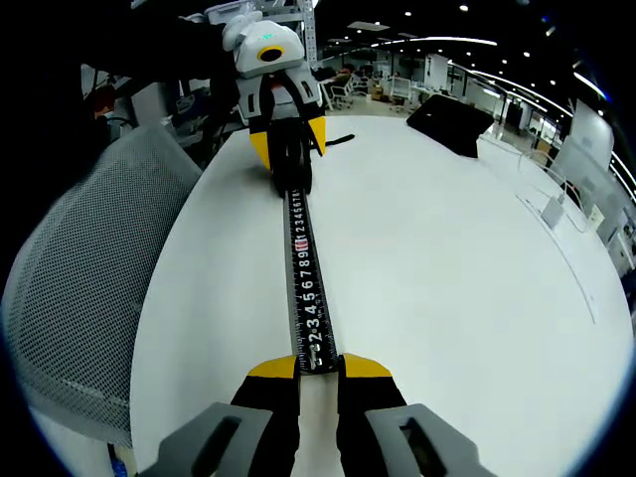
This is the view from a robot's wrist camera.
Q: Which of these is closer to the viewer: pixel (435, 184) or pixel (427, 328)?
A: Pixel (427, 328) is closer.
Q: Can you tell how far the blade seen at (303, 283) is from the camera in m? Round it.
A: The depth is 0.15 meters.
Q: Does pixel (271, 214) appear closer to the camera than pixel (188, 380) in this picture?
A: No.
